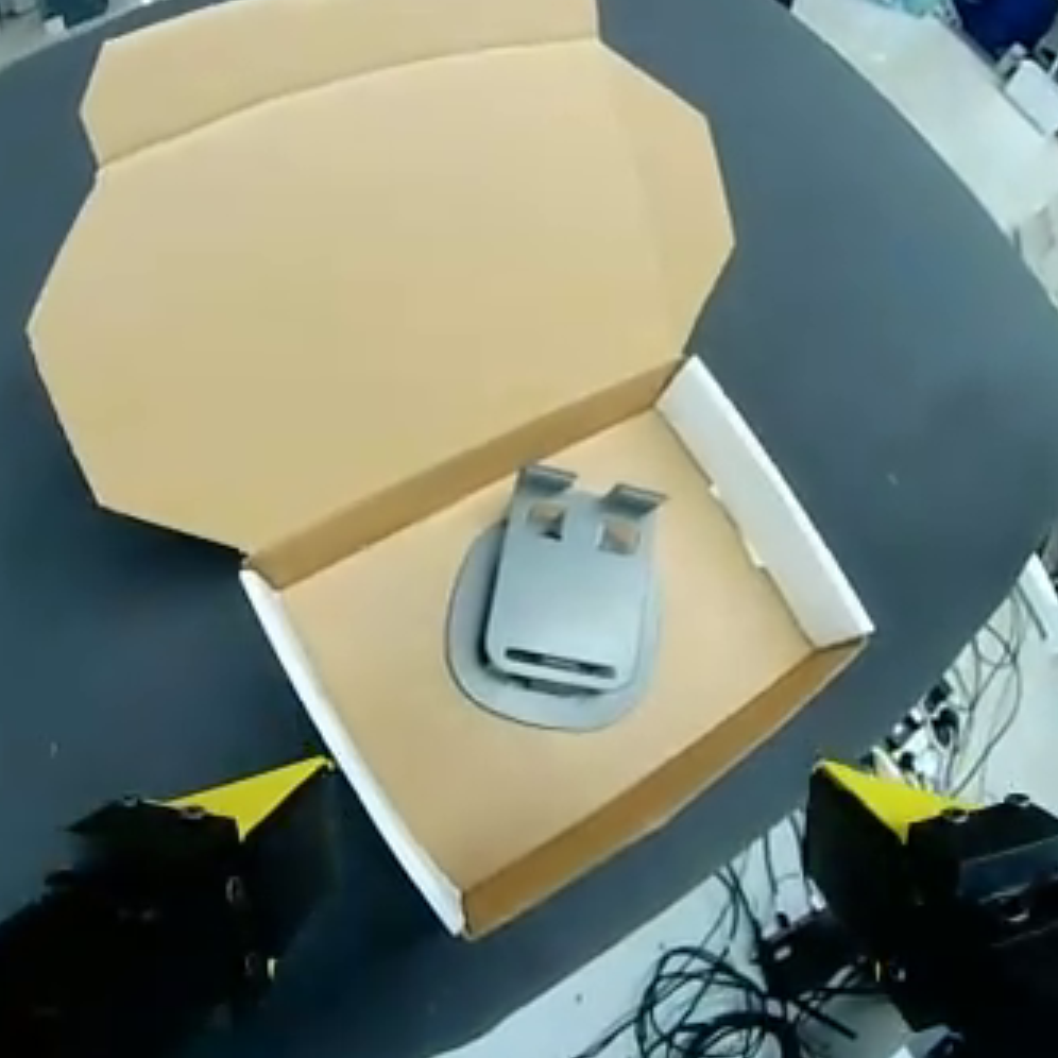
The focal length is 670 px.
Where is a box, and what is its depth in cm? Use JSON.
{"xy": [310, 396], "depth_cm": 19.9}
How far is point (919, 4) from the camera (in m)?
2.349
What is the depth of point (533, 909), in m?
0.230
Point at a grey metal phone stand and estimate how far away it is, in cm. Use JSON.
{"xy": [552, 603], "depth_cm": 24.7}
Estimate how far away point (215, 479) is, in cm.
19.0
